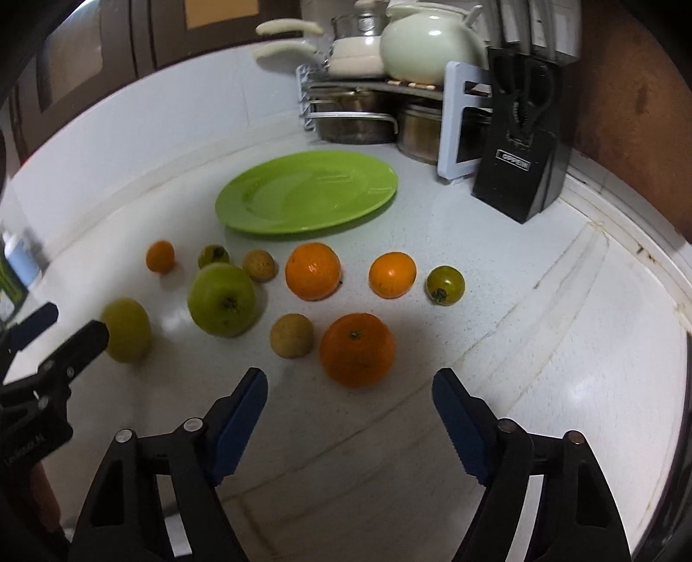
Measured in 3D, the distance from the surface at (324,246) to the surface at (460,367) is 124 mm.
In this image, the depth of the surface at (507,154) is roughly 232 mm.
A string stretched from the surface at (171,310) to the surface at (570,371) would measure 328 mm.
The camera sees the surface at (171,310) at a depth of 197 mm.
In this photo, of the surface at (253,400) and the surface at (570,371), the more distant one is the surface at (570,371).
